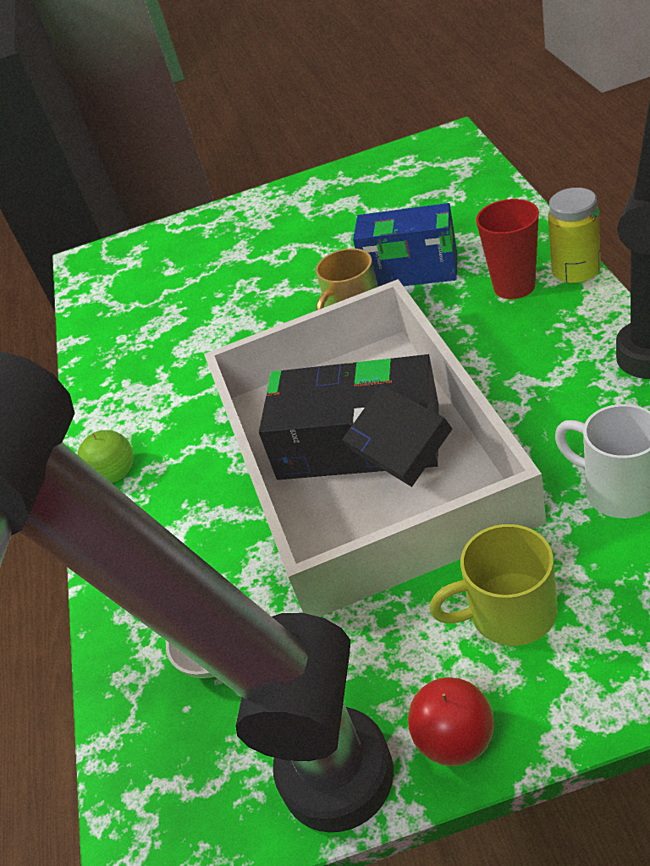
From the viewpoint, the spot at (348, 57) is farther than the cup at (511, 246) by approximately 2248 millimetres.
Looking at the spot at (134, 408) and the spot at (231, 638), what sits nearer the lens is the spot at (231, 638).
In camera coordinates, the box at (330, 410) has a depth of 1004 millimetres.
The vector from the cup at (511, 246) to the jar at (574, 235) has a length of 79 millimetres.
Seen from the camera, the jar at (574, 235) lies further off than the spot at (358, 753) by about 389 millimetres.
